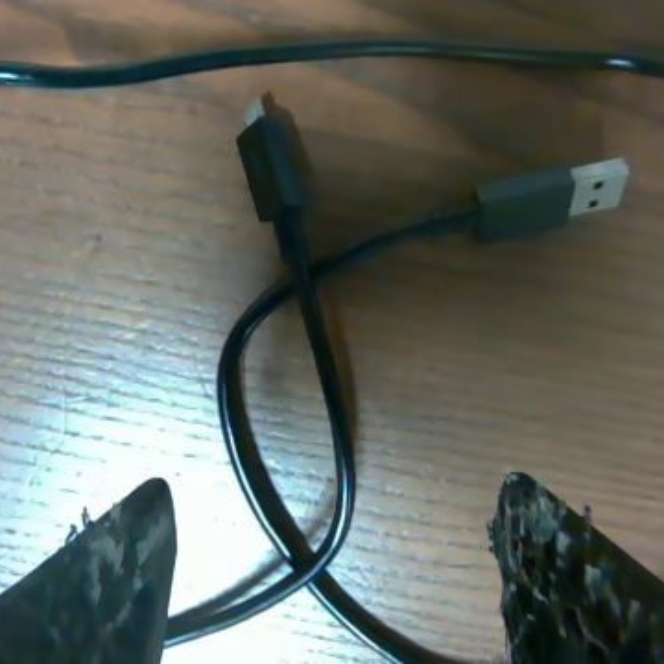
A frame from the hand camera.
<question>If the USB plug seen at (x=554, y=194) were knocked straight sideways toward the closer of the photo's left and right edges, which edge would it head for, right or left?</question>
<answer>right</answer>
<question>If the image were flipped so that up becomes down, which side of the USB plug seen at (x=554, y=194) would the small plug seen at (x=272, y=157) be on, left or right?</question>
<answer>left</answer>
